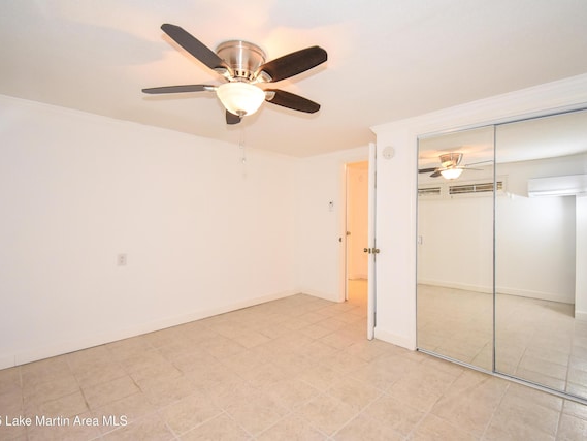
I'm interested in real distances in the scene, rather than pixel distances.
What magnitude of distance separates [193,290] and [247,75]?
2764mm

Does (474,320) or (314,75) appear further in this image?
(474,320)

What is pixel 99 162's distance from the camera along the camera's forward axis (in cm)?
282

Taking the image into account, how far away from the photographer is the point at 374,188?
298cm

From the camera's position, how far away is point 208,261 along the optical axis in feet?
12.0

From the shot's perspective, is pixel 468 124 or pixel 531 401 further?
pixel 468 124

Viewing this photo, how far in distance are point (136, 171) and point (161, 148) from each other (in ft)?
1.32

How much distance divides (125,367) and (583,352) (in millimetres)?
3776

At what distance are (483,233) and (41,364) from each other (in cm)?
419

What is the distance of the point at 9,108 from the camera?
239 centimetres

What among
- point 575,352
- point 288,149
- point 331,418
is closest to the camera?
point 331,418

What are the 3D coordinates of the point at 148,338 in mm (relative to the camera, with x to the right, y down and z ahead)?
(-1585, 1279, 2982)

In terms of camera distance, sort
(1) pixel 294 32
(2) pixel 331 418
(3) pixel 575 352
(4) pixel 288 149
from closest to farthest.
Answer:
(1) pixel 294 32 < (2) pixel 331 418 < (3) pixel 575 352 < (4) pixel 288 149

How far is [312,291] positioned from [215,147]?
2.73 meters

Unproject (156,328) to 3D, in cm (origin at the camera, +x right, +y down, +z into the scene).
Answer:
(-159, 125, 317)

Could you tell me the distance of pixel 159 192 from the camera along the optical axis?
322cm

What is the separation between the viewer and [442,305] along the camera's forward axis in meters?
2.80

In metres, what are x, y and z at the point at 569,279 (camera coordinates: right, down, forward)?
(2.28, 0.48, 2.25)

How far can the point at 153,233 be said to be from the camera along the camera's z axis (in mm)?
3186

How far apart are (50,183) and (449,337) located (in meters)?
4.11

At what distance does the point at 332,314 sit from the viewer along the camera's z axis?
3720 mm

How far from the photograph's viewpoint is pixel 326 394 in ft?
6.78

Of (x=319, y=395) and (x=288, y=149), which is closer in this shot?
(x=319, y=395)
